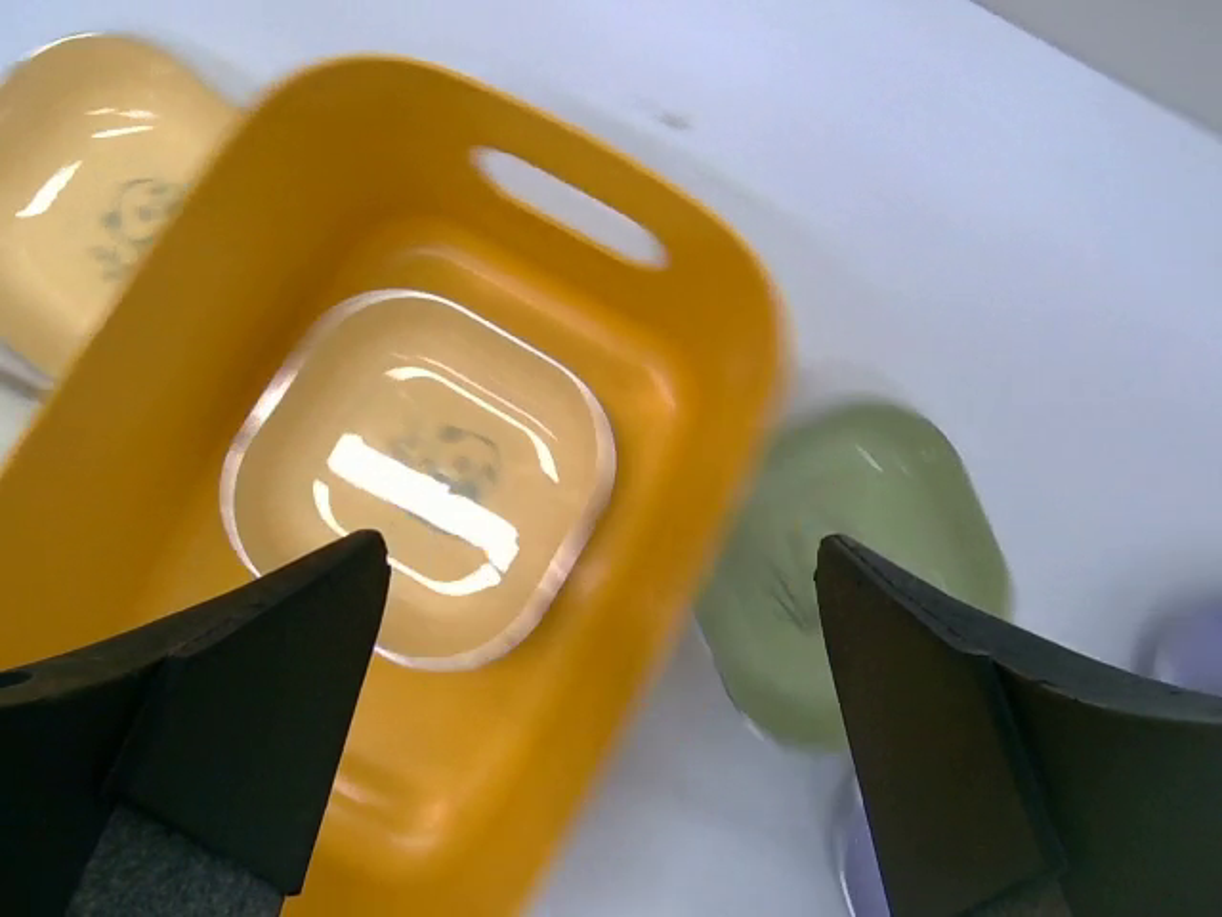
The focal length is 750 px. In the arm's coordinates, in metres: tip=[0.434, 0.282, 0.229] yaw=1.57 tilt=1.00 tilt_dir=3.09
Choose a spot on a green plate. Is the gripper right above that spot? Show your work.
Green plate: at (785, 554)
Spot straight below the gripper: (582, 549)
Error right in the picture ~ 0.098 m
Error up in the picture ~ -0.002 m
Picture right, in the arm's axes = (cos(yaw), sin(yaw)) = (cos(1.57), sin(1.57)) = (0.001, 1.000)
Picture up, in the arm's axes = (-sin(yaw), cos(yaw)) = (-1.000, 0.001)
Move = error right * picture right + error up * picture up = 0.098 * (0.001, 1.000) + (-0.002) * (-1.000, 0.001) = (0.002, 0.098) m
New position = tip + move = (0.434, 0.282) + (0.002, 0.098) = (0.436, 0.380) m
Distance to move = sqrt(0.002**2 + 0.098**2) = 0.098 m
Lined up (within 0.02 m)? 0.098 >= 0.02, so no
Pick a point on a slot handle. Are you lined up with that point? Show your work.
Slot handle: at (566, 205)
Spot straight below the gripper: (582, 549)
Error right in the picture ~ -0.010 m
Error up in the picture ~ 0.143 m
Picture right, in the arm's axes = (cos(yaw), sin(yaw)) = (cos(1.57), sin(1.57)) = (0.001, 1.000)
Picture up, in the arm's axes = (-sin(yaw), cos(yaw)) = (-1.000, 0.001)
Move = error right * picture right + error up * picture up = -0.010 * (0.001, 1.000) + 0.143 * (-1.000, 0.001) = (-0.143, -0.010) m
New position = tip + move = (0.434, 0.282) + (-0.143, -0.010) = (0.291, 0.272) m
Distance to move = sqrt((-0.143)**2 + (-0.010)**2) = 0.143 m
Lined up (within 0.02 m)? 0.143 >= 0.02, so no
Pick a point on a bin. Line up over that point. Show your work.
Bin: at (678, 440)
Spot straight below the gripper: (582, 549)
Error right in the picture ~ 0.044 m
Error up in the picture ~ 0.051 m
Picture right, in the arm's axes = (cos(yaw), sin(yaw)) = (cos(1.57), sin(1.57)) = (0.001, 1.000)
Picture up, in the arm's axes = (-sin(yaw), cos(yaw)) = (-1.000, 0.001)
Move = error right * picture right + error up * picture up = 0.044 * (0.001, 1.000) + 0.051 * (-1.000, 0.001) = (-0.051, 0.044) m
New position = tip + move = (0.434, 0.282) + (-0.051, 0.044) = (0.383, 0.326) m
Distance to move = sqrt((-0.051)**2 + 0.044**2) = 0.067 m
Lined up already (within 0.02 m)? 0.067 >= 0.02, so no
